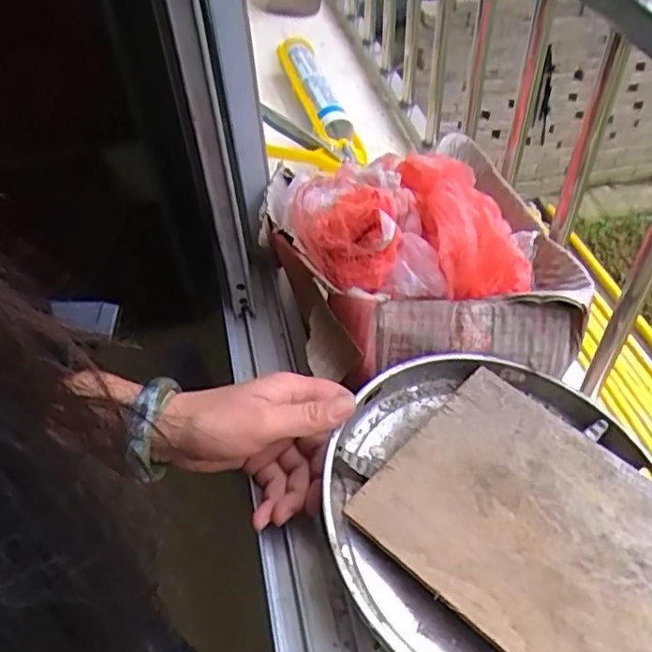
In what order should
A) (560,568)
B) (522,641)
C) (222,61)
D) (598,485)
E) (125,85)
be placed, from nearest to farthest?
(522,641) → (560,568) → (598,485) → (222,61) → (125,85)

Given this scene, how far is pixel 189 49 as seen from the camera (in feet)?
1.243

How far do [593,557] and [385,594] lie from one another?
0.125 meters

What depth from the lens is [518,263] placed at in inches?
18.75

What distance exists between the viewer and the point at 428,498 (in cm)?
38.2

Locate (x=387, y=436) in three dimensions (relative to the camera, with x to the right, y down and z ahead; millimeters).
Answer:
(42, 76, 431)

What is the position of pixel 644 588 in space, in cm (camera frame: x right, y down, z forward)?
(18.2, 15.1, 35.9)

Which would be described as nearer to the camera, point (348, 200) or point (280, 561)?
point (280, 561)

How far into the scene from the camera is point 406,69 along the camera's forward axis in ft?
2.828

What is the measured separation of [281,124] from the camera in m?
0.752

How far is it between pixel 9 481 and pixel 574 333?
1.308 feet

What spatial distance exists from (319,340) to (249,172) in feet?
0.527

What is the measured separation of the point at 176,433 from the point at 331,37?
873 millimetres

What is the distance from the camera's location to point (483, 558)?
0.356 meters

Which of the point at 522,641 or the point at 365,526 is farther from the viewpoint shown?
the point at 365,526

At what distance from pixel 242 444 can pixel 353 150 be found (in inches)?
19.50

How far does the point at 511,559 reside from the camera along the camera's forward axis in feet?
1.185

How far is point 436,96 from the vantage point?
78.1 cm

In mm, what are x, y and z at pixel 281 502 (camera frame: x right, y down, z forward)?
(-29, 116, 412)

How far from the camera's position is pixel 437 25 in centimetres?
67.5

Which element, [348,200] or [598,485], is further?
[348,200]

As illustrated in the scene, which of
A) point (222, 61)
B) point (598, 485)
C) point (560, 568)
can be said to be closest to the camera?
point (560, 568)

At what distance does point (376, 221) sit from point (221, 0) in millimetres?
183
